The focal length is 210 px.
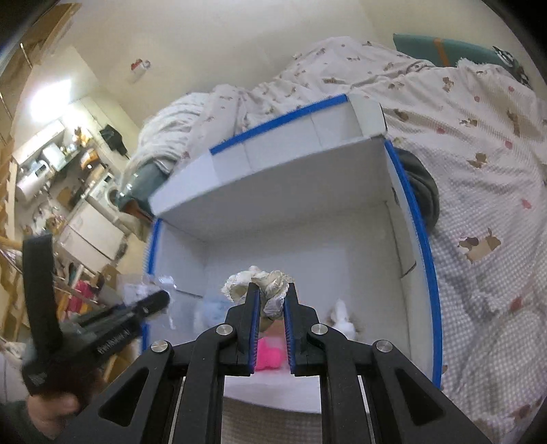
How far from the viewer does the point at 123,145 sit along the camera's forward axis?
8.110 ft

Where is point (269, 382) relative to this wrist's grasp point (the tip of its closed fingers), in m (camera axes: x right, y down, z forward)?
(-0.004, 0.121, 0.060)

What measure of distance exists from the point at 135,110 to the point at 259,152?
1.647 meters

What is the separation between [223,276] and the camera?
351 millimetres

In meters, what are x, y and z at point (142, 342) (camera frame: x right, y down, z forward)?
(-0.181, 0.147, 0.225)

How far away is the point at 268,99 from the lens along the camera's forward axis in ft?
3.039

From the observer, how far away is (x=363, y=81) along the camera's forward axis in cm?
69.6

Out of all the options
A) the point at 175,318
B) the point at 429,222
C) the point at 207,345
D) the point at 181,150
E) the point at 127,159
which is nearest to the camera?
the point at 207,345

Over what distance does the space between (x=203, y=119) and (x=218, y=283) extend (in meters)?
0.816

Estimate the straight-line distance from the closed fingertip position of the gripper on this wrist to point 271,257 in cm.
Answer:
19.1

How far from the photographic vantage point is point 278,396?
0.490ft

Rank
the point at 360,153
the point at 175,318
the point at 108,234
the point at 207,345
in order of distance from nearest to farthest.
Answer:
1. the point at 207,345
2. the point at 360,153
3. the point at 175,318
4. the point at 108,234

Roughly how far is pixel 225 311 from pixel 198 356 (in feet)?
0.744

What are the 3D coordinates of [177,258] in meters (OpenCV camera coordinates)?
(-0.158, 0.035, 0.326)

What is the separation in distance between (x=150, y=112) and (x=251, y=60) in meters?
0.906

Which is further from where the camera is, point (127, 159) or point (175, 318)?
point (127, 159)

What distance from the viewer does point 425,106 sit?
0.390 metres

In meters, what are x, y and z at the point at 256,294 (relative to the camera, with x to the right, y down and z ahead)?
(-0.008, 0.030, 0.105)

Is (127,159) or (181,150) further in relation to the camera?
(127,159)

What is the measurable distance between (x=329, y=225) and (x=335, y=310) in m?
0.123

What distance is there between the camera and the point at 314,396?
0.141m

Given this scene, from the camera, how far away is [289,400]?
138mm

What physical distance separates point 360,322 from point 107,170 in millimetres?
3425

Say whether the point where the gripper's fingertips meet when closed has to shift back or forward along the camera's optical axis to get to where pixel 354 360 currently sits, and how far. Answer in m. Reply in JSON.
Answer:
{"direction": "back", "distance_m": 0.065}

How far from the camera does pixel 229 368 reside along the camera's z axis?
6.5 cm

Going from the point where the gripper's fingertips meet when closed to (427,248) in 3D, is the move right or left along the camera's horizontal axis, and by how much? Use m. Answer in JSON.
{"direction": "right", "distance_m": 0.110}
